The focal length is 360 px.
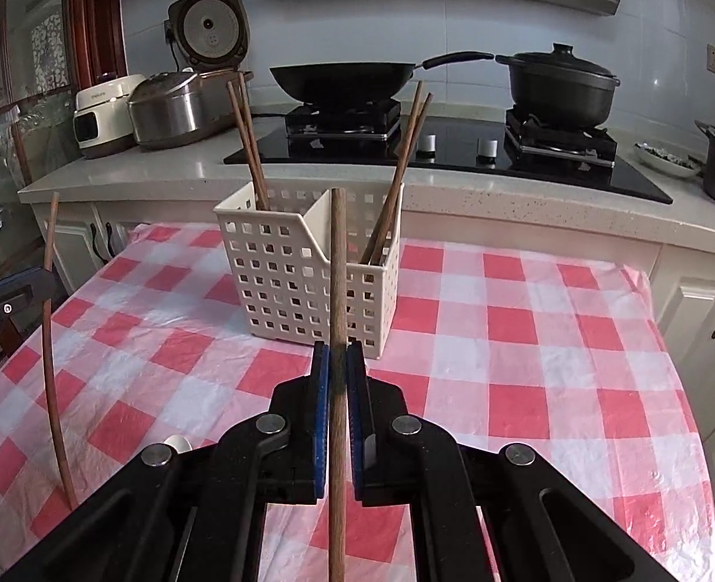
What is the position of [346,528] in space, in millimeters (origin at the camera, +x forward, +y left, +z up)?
(216, 5, -167)

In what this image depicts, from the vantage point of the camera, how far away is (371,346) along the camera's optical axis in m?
0.337

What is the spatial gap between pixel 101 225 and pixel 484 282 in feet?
2.679

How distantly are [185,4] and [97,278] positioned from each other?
2.832 ft

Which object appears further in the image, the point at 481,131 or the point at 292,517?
the point at 481,131

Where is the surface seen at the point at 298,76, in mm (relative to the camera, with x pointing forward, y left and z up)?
(605, 110, 411)

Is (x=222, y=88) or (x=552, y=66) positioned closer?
(x=552, y=66)

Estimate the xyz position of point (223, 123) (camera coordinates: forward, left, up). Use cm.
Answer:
(82.6, 34.4, 43.2)

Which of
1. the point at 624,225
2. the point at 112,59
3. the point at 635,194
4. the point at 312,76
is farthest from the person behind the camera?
the point at 112,59

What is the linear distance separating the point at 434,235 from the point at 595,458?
14.72 inches

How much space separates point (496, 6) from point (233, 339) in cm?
101.6

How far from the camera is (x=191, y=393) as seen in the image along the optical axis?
31.2 cm

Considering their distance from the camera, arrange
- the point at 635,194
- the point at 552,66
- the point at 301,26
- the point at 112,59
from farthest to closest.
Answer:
the point at 112,59
the point at 301,26
the point at 552,66
the point at 635,194

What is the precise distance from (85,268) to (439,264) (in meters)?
0.939

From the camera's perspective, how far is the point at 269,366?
0.343 metres

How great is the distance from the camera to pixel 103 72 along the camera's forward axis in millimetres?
961

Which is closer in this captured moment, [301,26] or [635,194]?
[635,194]

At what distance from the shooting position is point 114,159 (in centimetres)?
78.1

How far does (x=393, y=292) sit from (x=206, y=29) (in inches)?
39.67

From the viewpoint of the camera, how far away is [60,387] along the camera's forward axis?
0.298 m

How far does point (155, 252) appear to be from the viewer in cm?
53.2

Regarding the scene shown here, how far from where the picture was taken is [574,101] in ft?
1.663

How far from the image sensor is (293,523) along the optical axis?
21.7 centimetres
